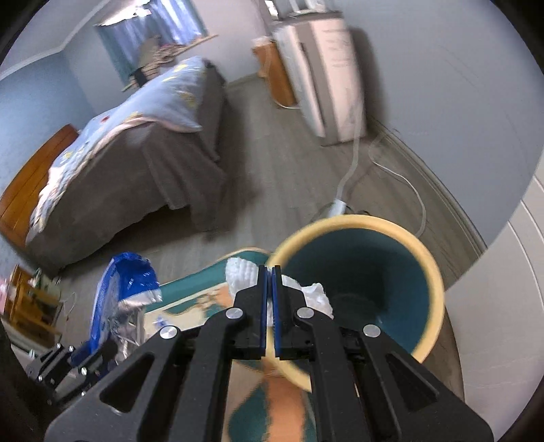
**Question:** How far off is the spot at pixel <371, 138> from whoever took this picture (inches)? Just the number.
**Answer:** 32.4

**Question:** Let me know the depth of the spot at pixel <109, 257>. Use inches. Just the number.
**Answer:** 37.0

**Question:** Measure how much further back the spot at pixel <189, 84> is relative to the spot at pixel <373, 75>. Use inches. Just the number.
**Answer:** 10.3

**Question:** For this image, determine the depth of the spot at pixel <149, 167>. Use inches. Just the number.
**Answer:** 24.1

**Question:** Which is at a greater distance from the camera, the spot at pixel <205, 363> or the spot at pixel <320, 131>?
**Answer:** spot at pixel <320, 131>

